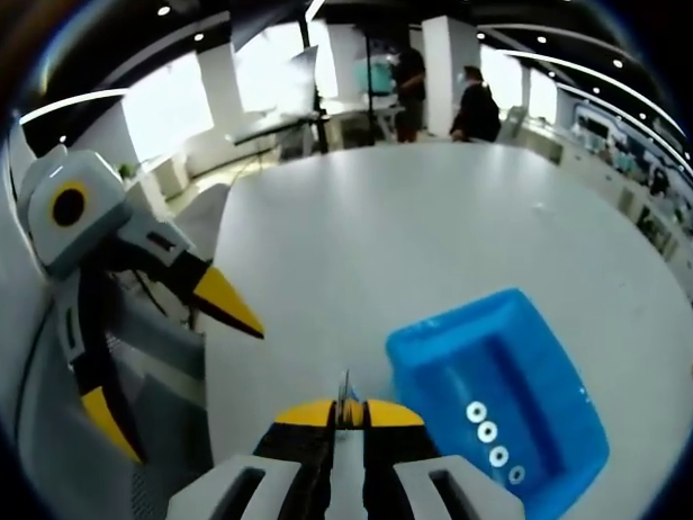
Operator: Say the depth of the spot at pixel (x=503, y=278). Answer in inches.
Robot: about 9.2 inches
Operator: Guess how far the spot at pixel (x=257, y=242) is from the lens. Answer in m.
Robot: about 0.327 meters
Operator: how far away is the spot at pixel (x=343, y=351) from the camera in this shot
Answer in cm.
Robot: about 19.2 centimeters
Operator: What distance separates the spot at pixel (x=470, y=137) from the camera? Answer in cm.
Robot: about 127.4 centimeters
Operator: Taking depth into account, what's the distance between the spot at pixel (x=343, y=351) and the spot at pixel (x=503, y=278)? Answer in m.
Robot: about 0.199 meters
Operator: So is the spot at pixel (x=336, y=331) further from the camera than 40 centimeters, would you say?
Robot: no
